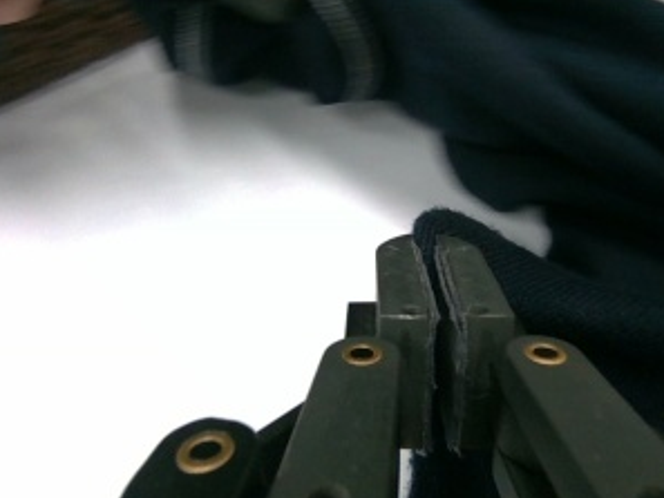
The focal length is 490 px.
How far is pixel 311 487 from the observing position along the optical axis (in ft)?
0.16

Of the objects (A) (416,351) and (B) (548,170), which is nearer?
(A) (416,351)

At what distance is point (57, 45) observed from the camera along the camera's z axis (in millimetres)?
268

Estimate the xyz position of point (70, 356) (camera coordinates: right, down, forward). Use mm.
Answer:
(-96, 40, 191)

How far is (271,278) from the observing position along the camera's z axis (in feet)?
0.64

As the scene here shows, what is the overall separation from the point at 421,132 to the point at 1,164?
0.20 m

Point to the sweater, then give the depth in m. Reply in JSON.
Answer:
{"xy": [633, 144], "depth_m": 0.152}

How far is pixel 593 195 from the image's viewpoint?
0.17 meters

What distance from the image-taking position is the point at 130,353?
0.616 ft

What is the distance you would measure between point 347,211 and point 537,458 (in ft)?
0.51

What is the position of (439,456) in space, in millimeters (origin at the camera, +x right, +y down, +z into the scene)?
(21, 41, 93)

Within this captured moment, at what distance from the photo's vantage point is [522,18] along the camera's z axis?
0.557 feet

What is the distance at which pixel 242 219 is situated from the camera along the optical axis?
0.700 ft

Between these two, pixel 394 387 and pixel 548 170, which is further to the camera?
pixel 548 170

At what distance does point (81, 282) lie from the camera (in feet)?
0.68

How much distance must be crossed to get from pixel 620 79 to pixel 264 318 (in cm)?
15.1

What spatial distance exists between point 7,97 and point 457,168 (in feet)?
0.79

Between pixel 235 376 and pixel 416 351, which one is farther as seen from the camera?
pixel 235 376
